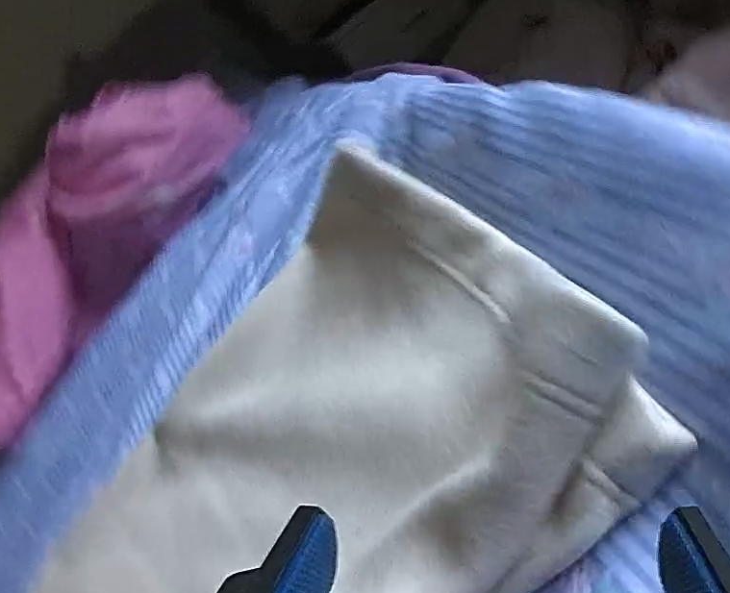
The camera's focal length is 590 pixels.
For this image, determine the depth of the spot at (x=260, y=179). about 509 mm
distance camera the spot at (x=636, y=11) about 1085 mm
What's the distance to the spot at (x=509, y=361) from the camera position? about 168 mm
Is the spot at (x=422, y=22) nearer the camera than the spot at (x=494, y=425) is? (yes/no) no
Is the distance from the camera to the spot at (x=227, y=219) smaller than the distance from the camera to the spot at (x=606, y=497)? (yes/no) no
